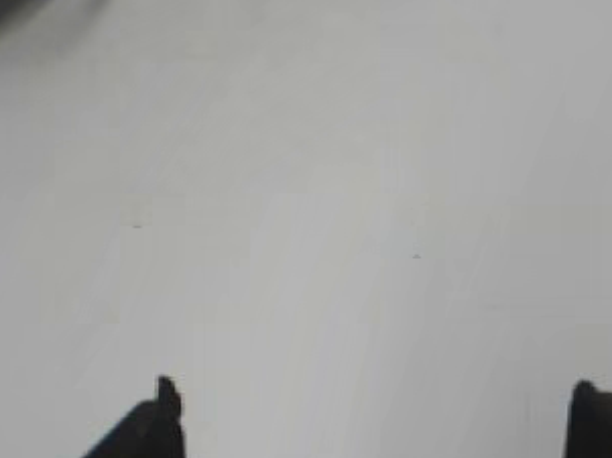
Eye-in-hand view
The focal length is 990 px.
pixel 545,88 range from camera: 45 cm
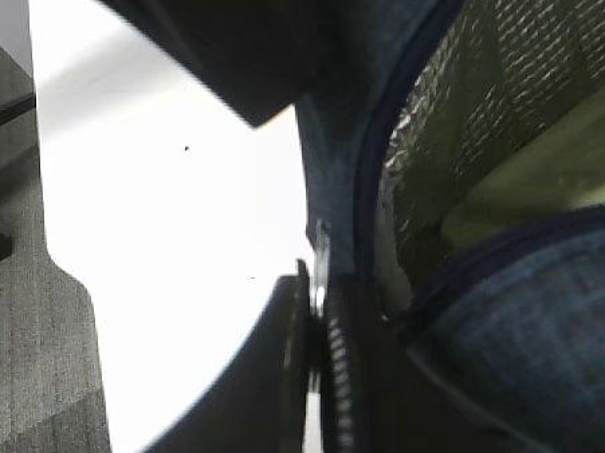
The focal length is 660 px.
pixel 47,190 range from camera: 45 cm
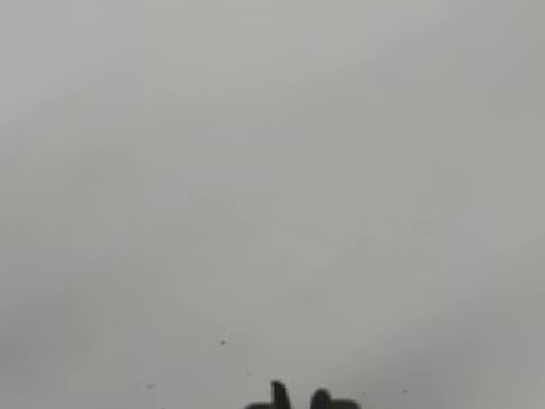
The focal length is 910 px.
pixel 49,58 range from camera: 58 cm
